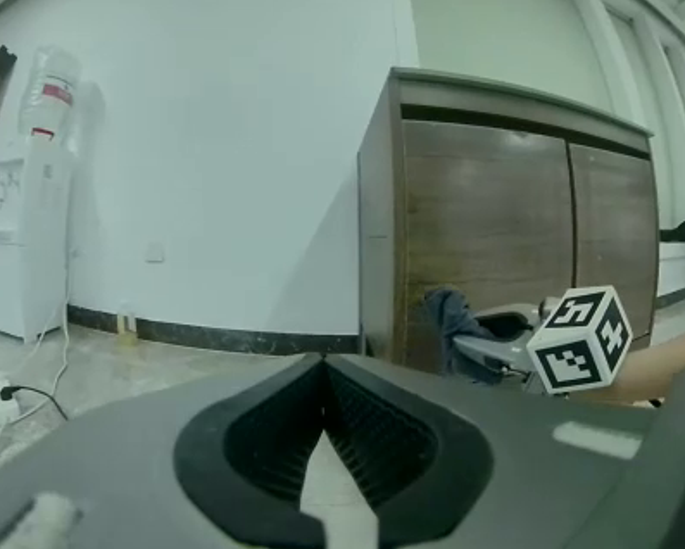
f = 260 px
- Could you tell me how far apart point [149, 192] and point [128, 208] really are?
- My estimate is 11.8 cm.
- Could you tell me how far apart point [95, 202] and point [511, 44] really are?
- My estimate is 225.5 cm.
- Could you tell me how far apart point [185, 199] and point [149, 30] really are?
- My estimate is 91.7 cm.
- I want to know how far point [128, 208] is from the camera.
- It's about 81.7 cm away.
- Where along the depth axis is point [95, 202], counting from the camera?
- The camera is 79.3 cm from point [95, 202].
